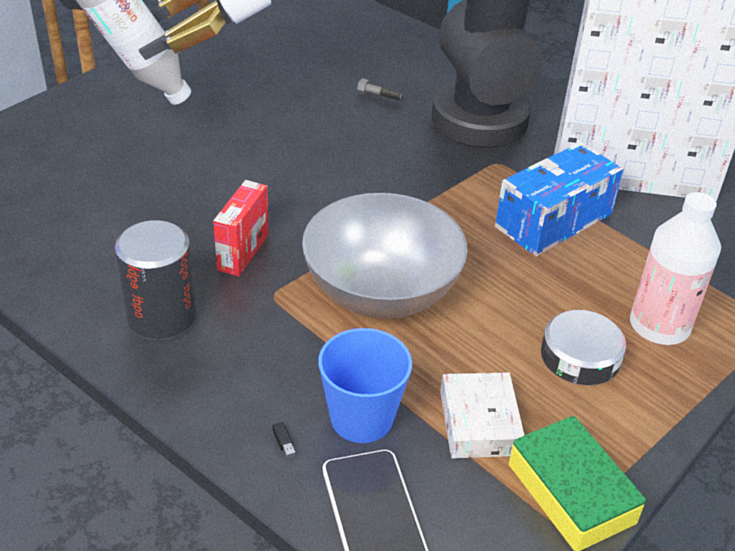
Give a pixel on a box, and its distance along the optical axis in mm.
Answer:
(241,227), 1125 mm

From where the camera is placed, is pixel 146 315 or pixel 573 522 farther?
pixel 146 315

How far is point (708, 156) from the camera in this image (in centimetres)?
126.3

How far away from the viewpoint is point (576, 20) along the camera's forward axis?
2.997 meters

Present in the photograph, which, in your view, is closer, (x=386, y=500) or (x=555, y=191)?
(x=386, y=500)

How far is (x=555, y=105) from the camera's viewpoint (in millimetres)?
1460

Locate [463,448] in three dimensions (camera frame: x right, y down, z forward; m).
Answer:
(0.092, 0.165, 0.968)

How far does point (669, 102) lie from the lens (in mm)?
1221

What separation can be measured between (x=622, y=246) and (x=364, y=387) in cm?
40.2

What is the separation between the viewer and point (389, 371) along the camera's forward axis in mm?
1000

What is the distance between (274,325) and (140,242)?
17.3cm

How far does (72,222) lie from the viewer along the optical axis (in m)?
1.218

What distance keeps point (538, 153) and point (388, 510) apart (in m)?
0.622

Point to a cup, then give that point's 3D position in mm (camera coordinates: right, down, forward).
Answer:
(364,374), at (-3, 99, 1015)

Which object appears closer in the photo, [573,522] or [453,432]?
[573,522]

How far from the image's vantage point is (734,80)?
119.1cm

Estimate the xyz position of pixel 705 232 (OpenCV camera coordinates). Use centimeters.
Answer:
(34.1, -4.4, 102.2)

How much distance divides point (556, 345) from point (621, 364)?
86mm

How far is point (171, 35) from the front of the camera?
114.6cm
